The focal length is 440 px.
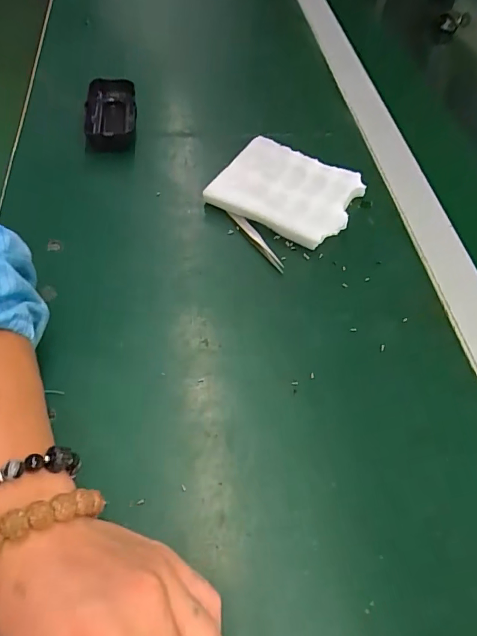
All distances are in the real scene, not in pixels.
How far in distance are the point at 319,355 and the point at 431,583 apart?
0.166 meters

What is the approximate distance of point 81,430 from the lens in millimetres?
308

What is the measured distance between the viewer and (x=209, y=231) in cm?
42.2

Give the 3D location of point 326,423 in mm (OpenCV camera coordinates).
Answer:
(65, 78, 323)

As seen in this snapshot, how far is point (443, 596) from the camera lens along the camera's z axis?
26.4cm

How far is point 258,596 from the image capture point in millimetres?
258

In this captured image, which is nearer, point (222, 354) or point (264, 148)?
point (222, 354)

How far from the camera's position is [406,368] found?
0.349 meters

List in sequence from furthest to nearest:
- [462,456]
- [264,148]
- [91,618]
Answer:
[264,148], [462,456], [91,618]

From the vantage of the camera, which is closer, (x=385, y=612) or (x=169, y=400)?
(x=385, y=612)

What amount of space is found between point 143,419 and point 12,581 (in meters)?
0.134

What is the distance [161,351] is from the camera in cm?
34.4

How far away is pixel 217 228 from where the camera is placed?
1.396ft

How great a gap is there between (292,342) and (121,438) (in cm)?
15.1

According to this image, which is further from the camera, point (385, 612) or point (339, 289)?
point (339, 289)

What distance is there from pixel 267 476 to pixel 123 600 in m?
0.132

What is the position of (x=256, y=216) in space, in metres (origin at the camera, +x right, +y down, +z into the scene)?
(0.018, -0.097, 0.419)

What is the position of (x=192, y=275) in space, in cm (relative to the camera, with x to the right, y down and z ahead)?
(-4.1, -3.8, 39.4)

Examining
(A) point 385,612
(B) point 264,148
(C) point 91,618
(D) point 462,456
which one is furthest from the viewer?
(B) point 264,148

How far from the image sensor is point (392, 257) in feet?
1.338

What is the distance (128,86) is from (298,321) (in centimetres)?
35.0

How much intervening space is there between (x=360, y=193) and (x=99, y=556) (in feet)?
1.281

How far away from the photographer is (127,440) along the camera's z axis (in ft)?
1.001
